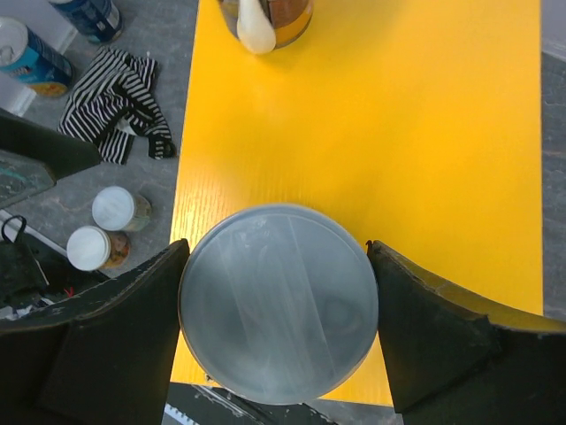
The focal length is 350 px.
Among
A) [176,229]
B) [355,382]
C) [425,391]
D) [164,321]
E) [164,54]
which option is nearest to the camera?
[425,391]

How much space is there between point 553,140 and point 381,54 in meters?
0.498

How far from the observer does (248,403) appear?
53.9cm

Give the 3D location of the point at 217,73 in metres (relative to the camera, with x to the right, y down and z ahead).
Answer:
(-0.046, -0.100, 0.246)

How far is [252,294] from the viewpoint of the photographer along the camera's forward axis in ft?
0.405

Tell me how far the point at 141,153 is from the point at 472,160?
0.539 meters

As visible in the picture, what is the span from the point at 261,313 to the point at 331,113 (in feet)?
0.517

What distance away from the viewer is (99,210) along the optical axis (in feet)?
1.722

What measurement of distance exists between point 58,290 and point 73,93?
341 mm

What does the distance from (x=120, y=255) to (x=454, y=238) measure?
0.508 m

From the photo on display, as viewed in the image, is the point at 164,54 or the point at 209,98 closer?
the point at 209,98

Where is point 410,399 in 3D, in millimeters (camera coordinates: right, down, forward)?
(37, 54, 99)

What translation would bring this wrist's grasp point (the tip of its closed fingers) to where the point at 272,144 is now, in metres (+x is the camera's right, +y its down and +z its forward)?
(-0.005, -0.064, 0.087)

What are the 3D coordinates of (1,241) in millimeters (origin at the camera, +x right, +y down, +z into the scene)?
(-393, 38, 477)

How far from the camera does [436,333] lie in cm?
8.3

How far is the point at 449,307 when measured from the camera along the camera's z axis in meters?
0.080

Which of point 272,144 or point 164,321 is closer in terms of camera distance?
point 164,321

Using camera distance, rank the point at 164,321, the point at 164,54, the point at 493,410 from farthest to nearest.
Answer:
1. the point at 164,54
2. the point at 164,321
3. the point at 493,410

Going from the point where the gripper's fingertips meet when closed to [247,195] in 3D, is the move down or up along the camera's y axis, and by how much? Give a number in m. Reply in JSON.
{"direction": "up", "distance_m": 0.029}

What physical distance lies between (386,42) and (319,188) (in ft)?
0.370

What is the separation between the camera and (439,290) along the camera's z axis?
0.092m

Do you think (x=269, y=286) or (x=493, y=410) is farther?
(x=269, y=286)

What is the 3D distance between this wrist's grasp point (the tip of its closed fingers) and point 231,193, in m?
0.096

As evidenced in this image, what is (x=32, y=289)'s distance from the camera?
0.468 m

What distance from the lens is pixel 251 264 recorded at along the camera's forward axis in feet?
0.406

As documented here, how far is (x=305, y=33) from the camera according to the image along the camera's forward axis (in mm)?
243

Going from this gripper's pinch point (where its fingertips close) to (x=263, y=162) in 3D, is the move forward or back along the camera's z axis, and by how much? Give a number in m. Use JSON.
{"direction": "forward", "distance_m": 0.086}
